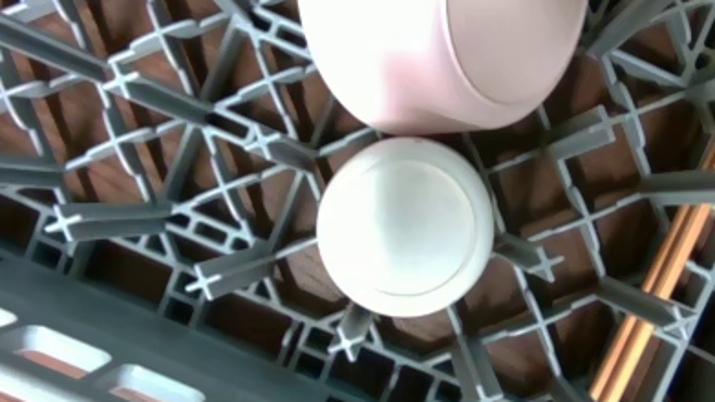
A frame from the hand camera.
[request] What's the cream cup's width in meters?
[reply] 0.058 m
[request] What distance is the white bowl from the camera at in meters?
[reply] 0.180 m
